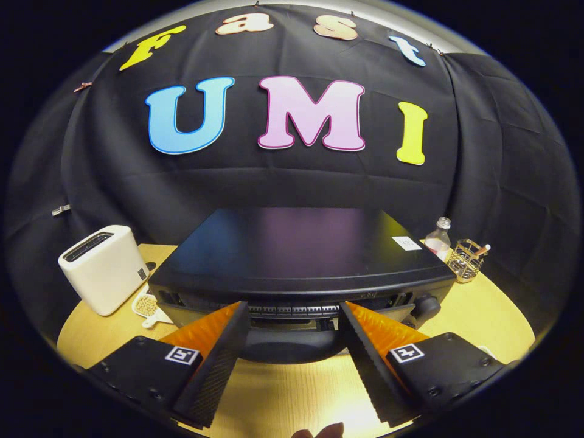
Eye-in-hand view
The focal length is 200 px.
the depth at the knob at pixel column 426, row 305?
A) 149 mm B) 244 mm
A
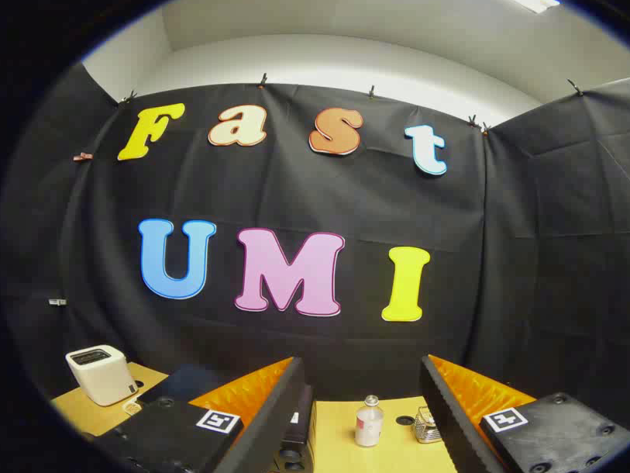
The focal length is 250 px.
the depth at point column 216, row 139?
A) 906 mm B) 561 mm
A
